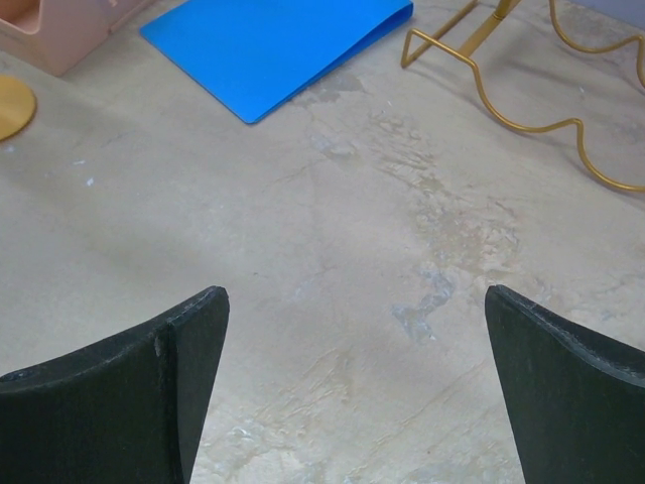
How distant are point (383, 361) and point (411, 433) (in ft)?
0.161

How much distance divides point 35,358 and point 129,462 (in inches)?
9.96

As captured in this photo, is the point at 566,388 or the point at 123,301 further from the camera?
the point at 123,301

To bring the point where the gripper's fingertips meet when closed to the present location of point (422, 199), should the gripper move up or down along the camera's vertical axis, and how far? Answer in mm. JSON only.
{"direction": "up", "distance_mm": 53}

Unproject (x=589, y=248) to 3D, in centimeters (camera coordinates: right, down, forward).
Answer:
(22.1, 0.5, 34.4)

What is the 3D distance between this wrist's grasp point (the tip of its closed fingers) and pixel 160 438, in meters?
0.073

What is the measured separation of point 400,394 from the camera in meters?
0.288

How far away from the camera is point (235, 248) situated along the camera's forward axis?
334 mm

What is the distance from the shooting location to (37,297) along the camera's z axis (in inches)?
12.29

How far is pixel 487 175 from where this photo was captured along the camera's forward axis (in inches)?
14.68

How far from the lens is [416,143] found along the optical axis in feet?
1.267

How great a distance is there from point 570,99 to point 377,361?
334mm

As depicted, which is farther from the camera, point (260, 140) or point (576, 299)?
point (260, 140)

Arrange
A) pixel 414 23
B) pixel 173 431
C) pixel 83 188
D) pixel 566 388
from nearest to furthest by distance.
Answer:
pixel 566 388
pixel 173 431
pixel 83 188
pixel 414 23

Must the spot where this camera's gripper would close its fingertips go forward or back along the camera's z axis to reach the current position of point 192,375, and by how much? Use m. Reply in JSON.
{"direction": "back", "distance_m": 0.029}

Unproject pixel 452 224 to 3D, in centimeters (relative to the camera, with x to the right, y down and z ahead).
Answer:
(10.6, -1.4, 34.9)

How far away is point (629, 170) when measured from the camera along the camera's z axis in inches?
15.08

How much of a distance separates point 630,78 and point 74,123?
54.4 centimetres

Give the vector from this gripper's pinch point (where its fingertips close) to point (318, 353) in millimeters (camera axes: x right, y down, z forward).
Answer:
(-14, 58, 151)

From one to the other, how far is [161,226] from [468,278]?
0.774ft

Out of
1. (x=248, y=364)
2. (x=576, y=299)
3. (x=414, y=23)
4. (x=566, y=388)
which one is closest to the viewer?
(x=566, y=388)

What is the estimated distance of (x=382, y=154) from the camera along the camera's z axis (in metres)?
0.379

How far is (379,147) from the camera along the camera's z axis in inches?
15.05

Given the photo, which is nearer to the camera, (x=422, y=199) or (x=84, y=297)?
(x=84, y=297)

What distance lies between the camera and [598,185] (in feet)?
1.227

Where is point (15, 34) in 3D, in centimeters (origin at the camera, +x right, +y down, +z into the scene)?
(-24.7, -16.8, 37.7)

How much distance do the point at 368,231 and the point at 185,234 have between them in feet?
0.454
